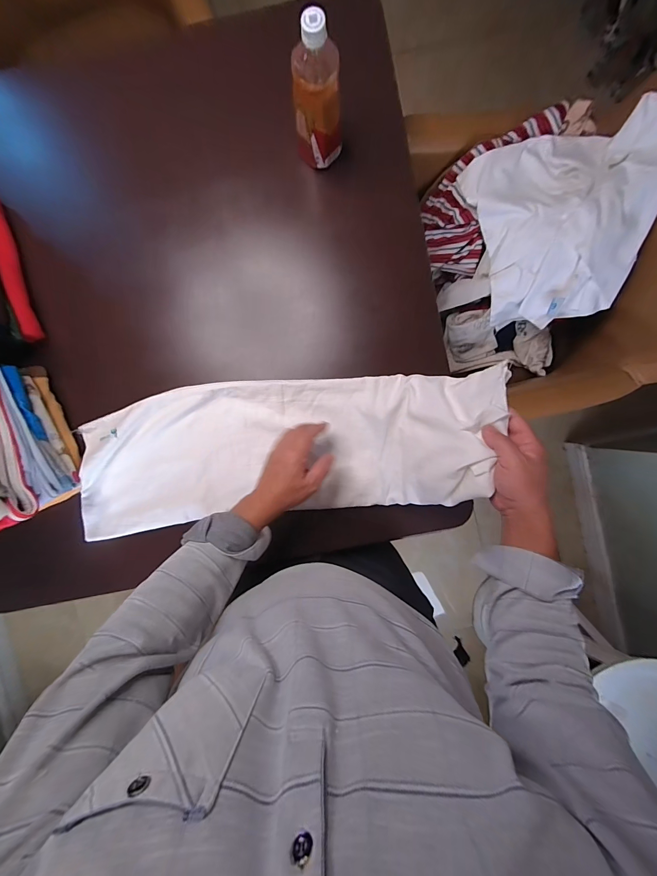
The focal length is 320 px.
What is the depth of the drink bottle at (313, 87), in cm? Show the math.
Edge pixels: (313, 5), (318, 169)
Physical size ≈ 24.7 cm
Apparent size = √((318 - 313)² + (169 - 5)²) = 164 px
Depth = focal length × physical size / apparent size = 320 × 24.7 / 164 = 48.2 cm
